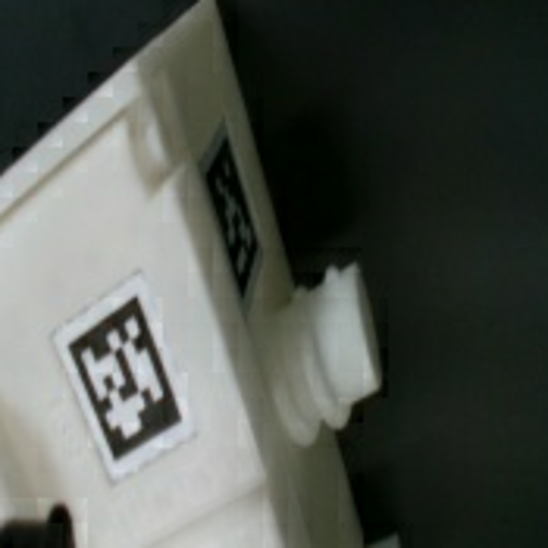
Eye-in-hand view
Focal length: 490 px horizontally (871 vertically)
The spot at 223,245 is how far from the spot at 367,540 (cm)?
10.2 centimeters
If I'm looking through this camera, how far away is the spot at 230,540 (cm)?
Roughly 12.0 centimeters.
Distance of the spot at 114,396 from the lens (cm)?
The spot at 114,396 sits about 11.5 centimeters away.
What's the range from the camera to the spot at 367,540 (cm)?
Its depth is about 18.5 centimeters.
